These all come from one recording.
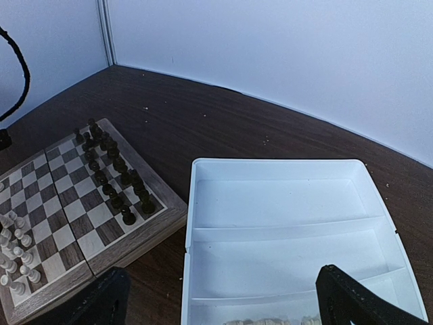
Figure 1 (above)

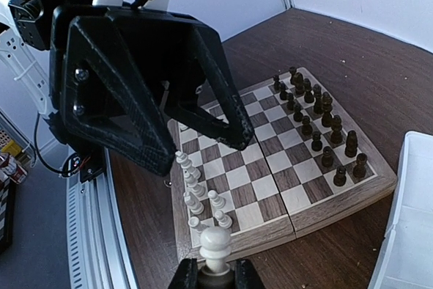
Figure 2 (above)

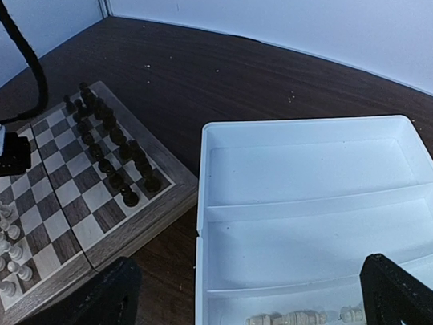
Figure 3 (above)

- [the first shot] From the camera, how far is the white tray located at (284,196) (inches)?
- Looks like 12.6 inches.
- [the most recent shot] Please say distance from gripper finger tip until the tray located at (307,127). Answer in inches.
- It's 9.8 inches.
